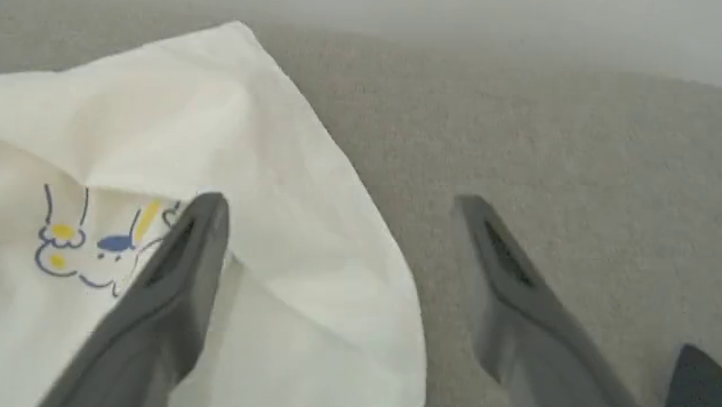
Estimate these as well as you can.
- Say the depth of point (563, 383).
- Point (563, 383) is at a depth of 7.6 cm.
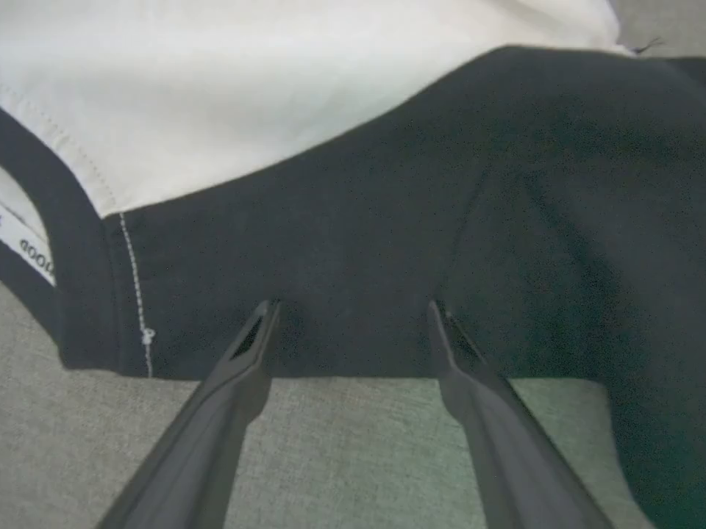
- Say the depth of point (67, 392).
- Point (67, 392) is at a depth of 12.0 cm.
